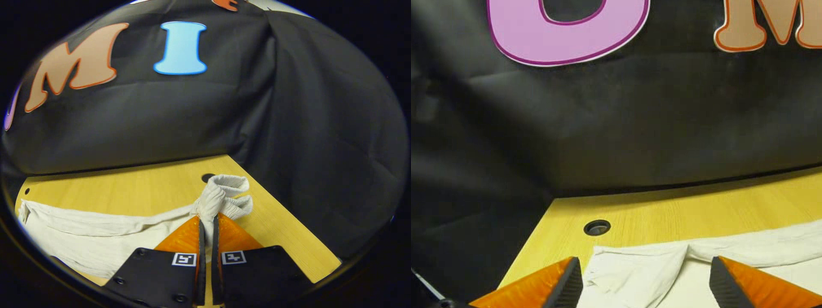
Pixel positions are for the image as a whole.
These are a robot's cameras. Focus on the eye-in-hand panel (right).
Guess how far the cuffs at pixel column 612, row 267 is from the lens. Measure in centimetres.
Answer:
approx. 36 centimetres
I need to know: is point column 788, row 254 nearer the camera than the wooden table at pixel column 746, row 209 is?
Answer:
yes
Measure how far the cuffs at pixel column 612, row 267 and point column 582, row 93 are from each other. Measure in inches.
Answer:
approx. 13 inches
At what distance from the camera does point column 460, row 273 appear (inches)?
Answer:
approx. 22 inches
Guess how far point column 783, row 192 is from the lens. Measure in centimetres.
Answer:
approx. 47 centimetres
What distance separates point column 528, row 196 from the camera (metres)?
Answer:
approx. 0.59 metres
